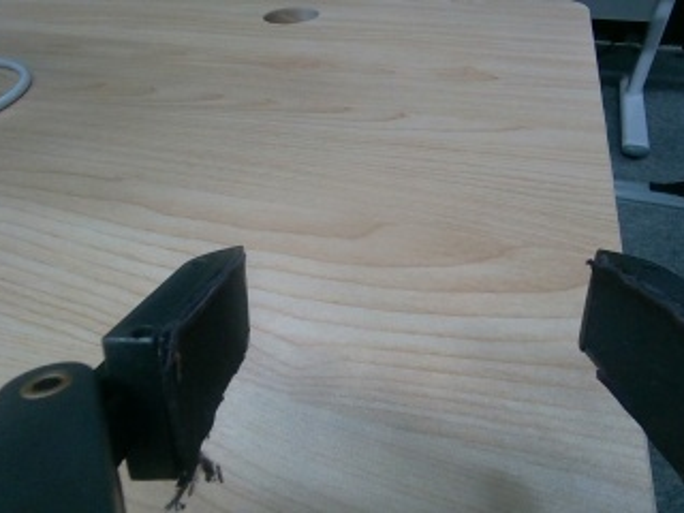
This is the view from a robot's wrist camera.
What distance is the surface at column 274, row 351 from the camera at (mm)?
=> about 151 mm
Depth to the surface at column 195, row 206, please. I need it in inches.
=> about 8.3 in
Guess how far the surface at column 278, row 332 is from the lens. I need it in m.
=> about 0.156 m
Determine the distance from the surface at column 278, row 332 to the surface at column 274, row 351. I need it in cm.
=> about 0.8 cm
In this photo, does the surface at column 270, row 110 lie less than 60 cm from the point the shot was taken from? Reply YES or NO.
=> YES
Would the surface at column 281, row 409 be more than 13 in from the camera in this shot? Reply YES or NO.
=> NO
